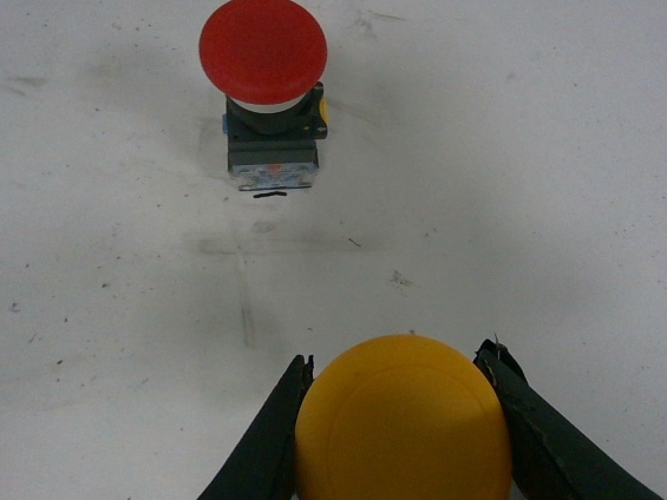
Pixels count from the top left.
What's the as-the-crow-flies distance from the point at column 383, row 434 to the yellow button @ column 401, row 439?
3 mm
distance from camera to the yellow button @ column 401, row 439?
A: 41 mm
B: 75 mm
B
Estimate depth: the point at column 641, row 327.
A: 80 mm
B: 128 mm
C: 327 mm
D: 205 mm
D
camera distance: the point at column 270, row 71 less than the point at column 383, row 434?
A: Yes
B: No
B
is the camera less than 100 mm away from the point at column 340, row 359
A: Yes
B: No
A
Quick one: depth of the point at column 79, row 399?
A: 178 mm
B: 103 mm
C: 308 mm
A
